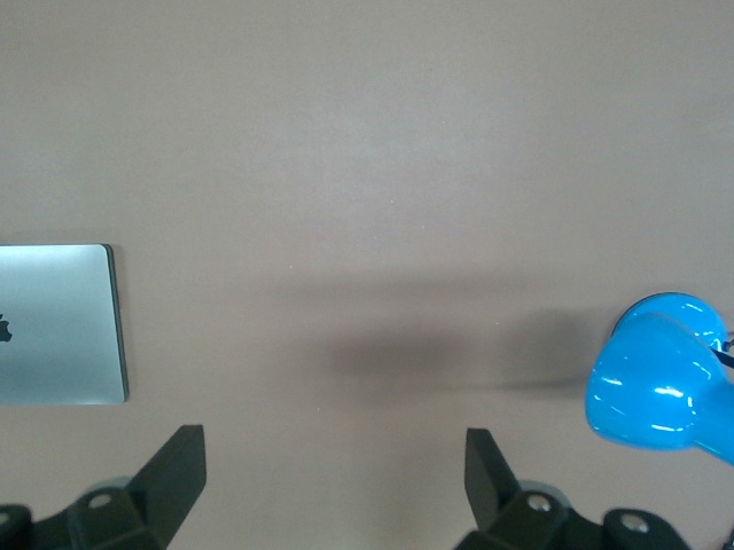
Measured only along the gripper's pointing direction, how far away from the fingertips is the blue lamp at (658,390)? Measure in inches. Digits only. 6
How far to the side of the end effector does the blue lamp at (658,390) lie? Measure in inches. 9 right
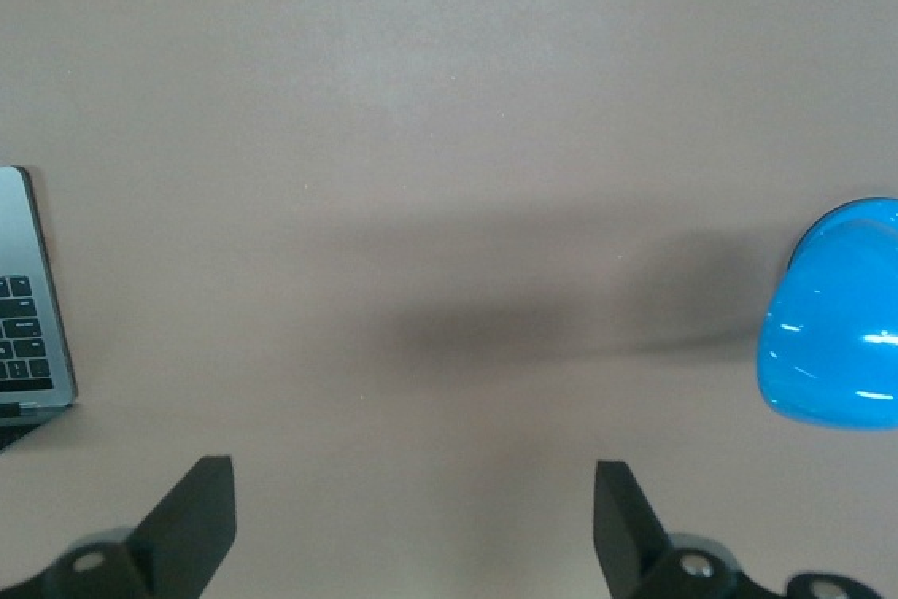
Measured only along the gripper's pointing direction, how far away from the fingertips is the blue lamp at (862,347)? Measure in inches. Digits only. 5
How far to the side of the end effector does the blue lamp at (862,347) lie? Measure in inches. 8 right
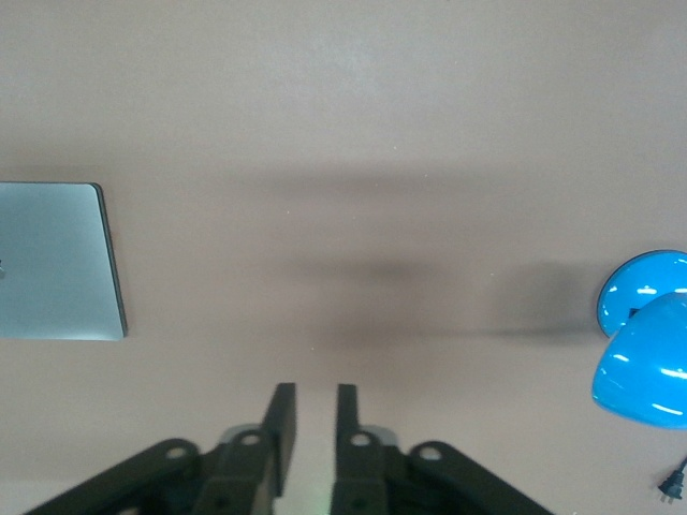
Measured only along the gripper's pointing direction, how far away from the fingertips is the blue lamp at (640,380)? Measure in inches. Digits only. 6
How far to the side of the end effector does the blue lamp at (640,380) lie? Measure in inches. 9 right
